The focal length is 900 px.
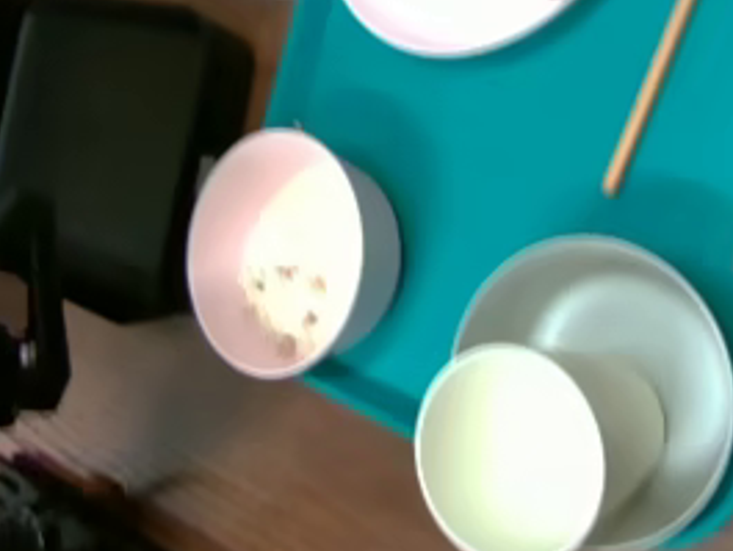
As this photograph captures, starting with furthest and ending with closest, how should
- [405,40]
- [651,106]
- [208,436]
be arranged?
[208,436] → [405,40] → [651,106]

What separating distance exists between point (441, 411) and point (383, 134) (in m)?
0.183

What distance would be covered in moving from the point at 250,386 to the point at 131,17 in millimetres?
260

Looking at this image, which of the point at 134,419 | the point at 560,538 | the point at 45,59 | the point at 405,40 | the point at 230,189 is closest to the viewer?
the point at 560,538

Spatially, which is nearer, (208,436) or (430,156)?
(430,156)

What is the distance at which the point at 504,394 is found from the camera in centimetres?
31.7

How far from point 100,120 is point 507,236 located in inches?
12.90

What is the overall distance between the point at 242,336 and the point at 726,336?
0.812ft

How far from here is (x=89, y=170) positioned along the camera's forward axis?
2.044 ft

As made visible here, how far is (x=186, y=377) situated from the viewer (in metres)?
0.557

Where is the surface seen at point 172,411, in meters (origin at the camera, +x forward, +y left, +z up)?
(0.563, 0.114, -0.081)

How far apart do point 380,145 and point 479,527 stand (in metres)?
0.216

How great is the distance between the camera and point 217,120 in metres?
0.522

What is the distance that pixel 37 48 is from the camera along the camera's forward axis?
2.207 ft

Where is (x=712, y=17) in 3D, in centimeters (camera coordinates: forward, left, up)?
(35.6, -14.4, 10.8)

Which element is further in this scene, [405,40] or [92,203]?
[92,203]

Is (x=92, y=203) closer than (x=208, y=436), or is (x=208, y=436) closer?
(x=208, y=436)

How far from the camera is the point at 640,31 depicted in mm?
377

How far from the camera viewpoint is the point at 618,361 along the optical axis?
362mm

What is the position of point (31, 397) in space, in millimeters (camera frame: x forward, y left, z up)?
(367, 128, -47)

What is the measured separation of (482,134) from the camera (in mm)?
427

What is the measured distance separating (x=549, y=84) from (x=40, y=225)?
8.81 inches

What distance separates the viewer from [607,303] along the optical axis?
0.369m
